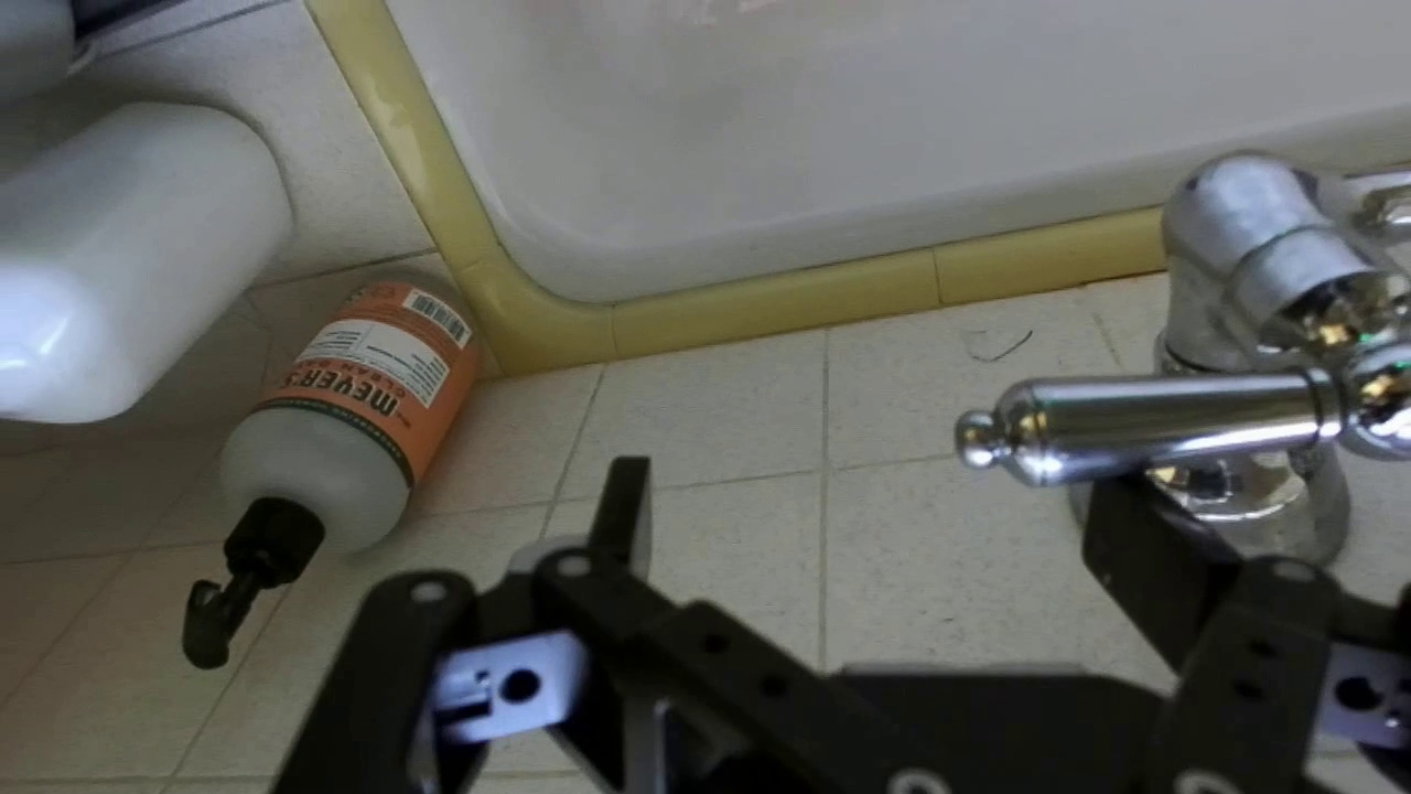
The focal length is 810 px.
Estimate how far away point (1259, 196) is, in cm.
17.5
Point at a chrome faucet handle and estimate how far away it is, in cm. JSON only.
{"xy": [1148, 430], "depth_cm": 13.0}
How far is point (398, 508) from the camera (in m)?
0.314
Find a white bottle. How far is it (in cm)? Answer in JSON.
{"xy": [133, 259], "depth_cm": 26.9}
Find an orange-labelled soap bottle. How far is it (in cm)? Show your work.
Location: (364, 371)
Endpoints: (183, 631), (461, 306)
Span in the image = √((461 - 183)² + (631 - 306)²) = 428 px
Real span ≈ 17.1 cm
Depth = focal length · real span / span in the image = 810 · 17.1 / 428 = 32.4 cm
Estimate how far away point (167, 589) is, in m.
0.349
